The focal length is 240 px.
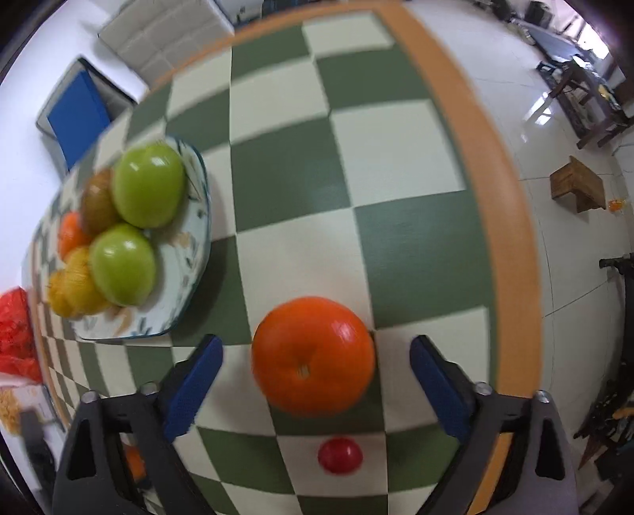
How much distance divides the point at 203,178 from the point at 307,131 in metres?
0.078

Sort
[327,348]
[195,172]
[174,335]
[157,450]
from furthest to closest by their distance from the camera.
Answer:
[174,335] > [195,172] > [327,348] > [157,450]

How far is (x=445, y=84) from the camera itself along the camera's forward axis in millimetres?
130

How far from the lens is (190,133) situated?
174 millimetres

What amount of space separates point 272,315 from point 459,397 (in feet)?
0.295

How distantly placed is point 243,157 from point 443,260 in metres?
0.153

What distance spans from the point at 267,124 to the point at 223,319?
147 millimetres

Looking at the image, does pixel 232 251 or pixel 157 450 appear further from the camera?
pixel 232 251

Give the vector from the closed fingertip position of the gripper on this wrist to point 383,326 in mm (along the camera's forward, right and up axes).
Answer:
(9, 40, 2)

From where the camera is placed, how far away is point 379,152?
0.464 ft

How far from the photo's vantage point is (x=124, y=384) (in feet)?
0.610

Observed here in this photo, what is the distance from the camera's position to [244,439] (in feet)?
0.509

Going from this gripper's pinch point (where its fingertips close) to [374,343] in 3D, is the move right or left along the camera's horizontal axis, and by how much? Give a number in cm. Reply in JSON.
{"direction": "right", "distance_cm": 3.4}

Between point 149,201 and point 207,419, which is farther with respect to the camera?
point 207,419

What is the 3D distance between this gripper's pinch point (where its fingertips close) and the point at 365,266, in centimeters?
4.9

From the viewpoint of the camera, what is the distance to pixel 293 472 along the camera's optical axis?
0.146 m

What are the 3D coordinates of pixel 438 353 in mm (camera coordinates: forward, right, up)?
(92, 53, -37)

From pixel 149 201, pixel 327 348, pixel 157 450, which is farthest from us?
pixel 149 201

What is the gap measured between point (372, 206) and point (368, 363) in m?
0.090

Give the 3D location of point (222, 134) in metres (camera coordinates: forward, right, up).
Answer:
(0.166, -0.075, 0.109)

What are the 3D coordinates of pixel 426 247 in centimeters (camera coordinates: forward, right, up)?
(13.5, 6.6, 1.3)

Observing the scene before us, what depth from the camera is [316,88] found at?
0.152 m

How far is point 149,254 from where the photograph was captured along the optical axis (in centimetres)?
14.0

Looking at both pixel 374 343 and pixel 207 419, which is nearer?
pixel 374 343

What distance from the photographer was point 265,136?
15.8 cm

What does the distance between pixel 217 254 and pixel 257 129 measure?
0.099 metres

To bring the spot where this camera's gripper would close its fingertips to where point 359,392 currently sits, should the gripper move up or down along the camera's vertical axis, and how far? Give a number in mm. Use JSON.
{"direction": "down", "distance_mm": 21}
